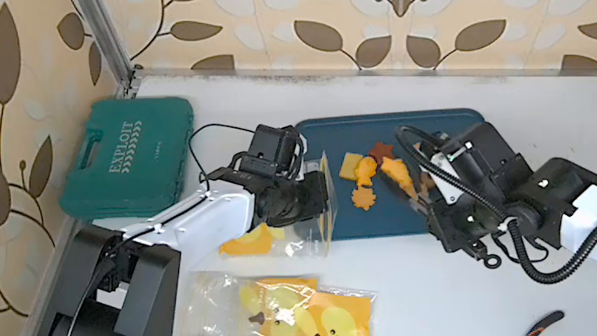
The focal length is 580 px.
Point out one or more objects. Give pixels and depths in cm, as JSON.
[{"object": "green plastic tool case", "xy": [133, 153], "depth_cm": 103.6}]
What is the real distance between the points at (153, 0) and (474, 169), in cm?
77.7
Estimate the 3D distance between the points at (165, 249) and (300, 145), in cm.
30.7
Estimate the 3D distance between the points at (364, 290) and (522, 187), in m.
0.400
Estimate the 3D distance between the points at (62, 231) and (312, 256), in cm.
48.5
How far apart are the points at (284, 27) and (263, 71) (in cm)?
12.7
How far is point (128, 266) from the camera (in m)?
0.517
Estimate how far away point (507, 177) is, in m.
0.625
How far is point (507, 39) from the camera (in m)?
1.200
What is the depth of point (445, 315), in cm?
88.8
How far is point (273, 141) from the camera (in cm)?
75.5
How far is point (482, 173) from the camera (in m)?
0.640
